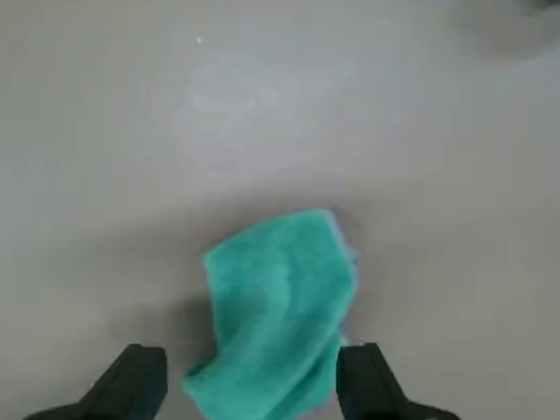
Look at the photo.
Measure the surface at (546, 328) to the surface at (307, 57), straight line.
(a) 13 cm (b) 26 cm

b

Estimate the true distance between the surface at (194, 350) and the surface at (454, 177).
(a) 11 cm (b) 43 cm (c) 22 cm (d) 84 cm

c

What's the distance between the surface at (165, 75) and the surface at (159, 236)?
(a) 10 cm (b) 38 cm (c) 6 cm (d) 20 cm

a

